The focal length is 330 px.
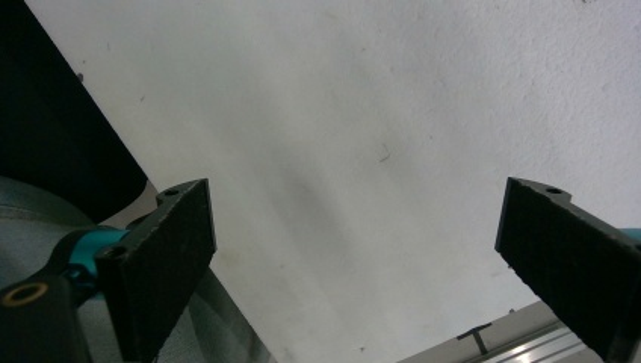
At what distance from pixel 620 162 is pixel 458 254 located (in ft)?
0.277

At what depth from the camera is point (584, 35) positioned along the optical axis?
0.138 meters

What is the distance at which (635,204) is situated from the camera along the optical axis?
155 millimetres

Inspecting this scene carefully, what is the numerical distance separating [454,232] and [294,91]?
9.9cm

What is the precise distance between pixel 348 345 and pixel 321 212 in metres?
0.074

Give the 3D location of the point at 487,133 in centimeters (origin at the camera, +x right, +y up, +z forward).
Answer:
(7.5, 2.1, 14.6)

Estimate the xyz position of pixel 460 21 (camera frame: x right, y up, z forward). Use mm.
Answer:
(58, 66, 135)

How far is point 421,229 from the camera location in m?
0.156

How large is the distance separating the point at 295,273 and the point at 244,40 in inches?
4.22

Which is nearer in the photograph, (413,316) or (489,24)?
(489,24)

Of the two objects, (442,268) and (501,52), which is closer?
(501,52)

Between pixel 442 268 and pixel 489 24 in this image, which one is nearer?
pixel 489 24

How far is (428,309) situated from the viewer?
6.52 inches

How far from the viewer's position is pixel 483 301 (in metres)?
0.165

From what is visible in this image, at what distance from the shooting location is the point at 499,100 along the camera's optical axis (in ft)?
0.469

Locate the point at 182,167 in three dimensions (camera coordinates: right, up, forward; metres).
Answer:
(-0.062, 0.006, 0.147)

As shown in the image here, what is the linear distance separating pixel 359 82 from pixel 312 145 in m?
0.034

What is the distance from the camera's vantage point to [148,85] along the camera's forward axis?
139 millimetres

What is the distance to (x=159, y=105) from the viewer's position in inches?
5.53

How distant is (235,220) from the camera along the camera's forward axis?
0.153m

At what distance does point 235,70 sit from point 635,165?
0.186 meters
